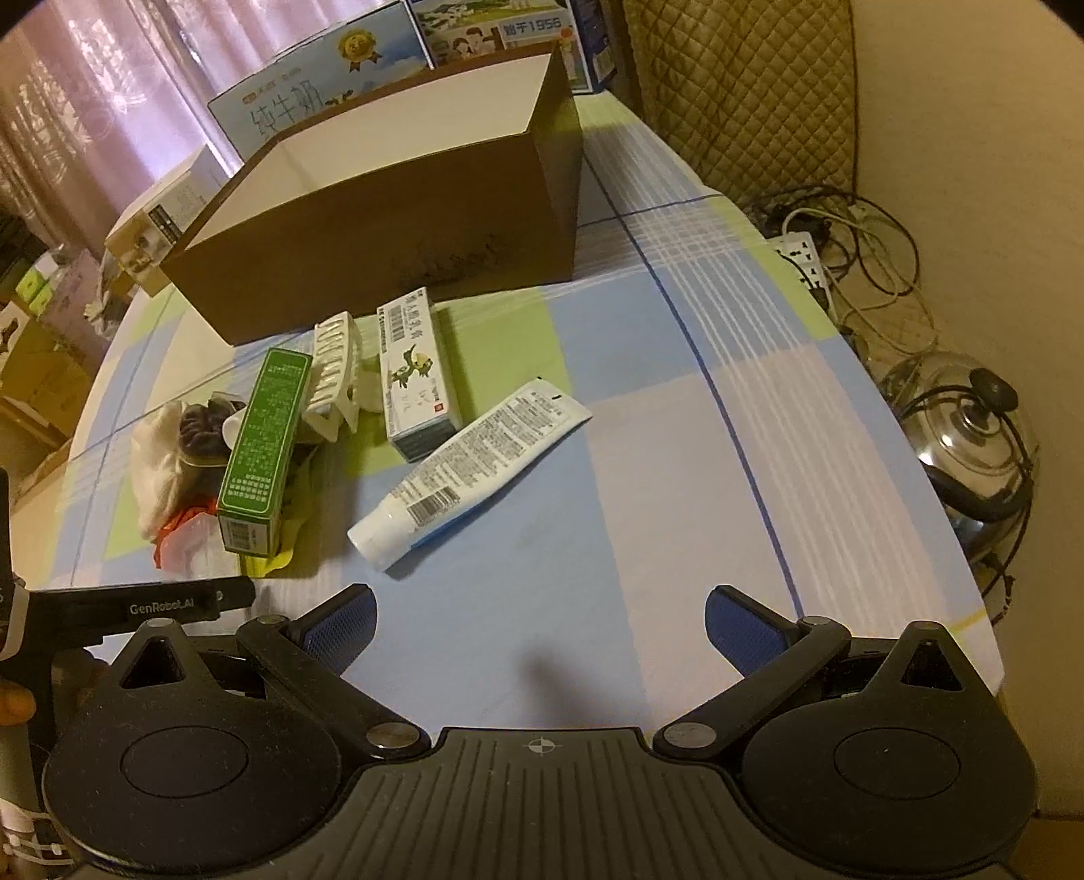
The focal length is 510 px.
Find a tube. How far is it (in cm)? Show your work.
Position in the image: (502, 441)
Edges: (360, 552), (565, 394)
Apparent span = √((565 − 360)² + (552 − 394)²) = 259 px
Real span ≈ 14.0 cm
Depth = focal length × real span / apparent span = 510 × 14.0 / 259 = 27.6 cm
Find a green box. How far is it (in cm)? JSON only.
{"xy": [254, 484], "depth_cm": 23.0}
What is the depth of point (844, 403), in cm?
23.8
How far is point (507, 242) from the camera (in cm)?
31.0
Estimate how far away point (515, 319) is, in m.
0.332
